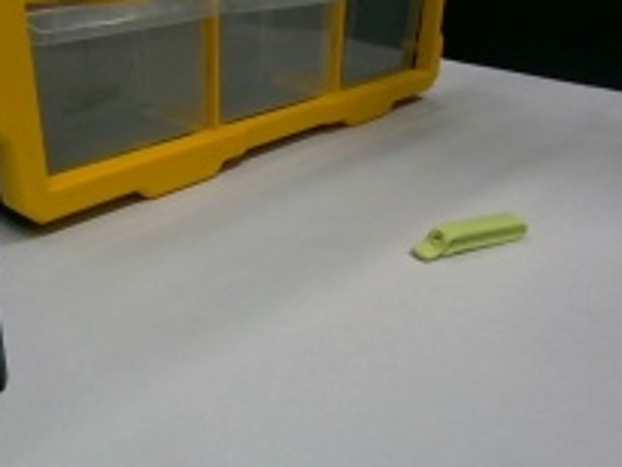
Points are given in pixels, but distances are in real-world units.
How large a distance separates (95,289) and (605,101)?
49.5cm

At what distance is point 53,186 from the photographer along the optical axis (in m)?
0.315

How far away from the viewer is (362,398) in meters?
0.227

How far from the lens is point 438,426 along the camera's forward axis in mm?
217

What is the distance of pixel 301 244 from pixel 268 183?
0.078m

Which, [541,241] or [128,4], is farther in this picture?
[541,241]

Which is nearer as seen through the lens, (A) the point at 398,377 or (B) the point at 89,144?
(A) the point at 398,377

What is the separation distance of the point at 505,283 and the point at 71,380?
19.1 centimetres

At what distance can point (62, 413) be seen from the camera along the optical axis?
0.686 feet

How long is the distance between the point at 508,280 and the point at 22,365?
209 millimetres

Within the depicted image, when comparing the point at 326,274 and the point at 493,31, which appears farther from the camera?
the point at 493,31

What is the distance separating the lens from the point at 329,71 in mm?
476

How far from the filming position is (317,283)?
0.294 m

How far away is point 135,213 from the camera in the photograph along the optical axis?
1.137 feet

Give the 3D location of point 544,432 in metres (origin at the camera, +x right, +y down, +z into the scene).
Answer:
(0.075, 0.065, 0.218)

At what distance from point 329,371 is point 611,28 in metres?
0.621

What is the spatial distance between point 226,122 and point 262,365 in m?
0.209

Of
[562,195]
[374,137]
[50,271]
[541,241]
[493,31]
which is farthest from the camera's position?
[493,31]

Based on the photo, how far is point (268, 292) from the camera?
0.284 m

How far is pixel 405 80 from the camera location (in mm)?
541

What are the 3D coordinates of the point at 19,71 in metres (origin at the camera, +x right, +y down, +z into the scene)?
(-0.127, -0.071, 0.279)

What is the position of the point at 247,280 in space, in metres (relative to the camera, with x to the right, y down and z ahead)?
(-0.029, 0.021, 0.292)

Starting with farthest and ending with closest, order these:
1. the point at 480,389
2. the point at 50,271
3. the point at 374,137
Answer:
the point at 374,137, the point at 50,271, the point at 480,389
